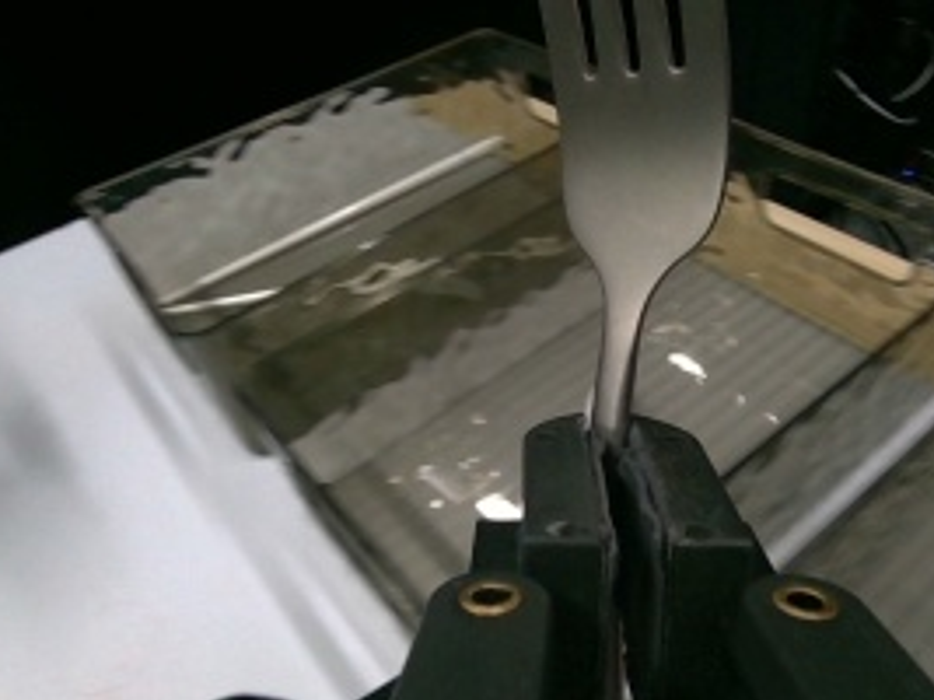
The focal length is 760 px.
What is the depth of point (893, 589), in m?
0.271
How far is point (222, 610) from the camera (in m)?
0.297
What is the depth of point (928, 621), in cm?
26.3
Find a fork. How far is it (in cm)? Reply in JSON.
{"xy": [617, 180], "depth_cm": 10.8}
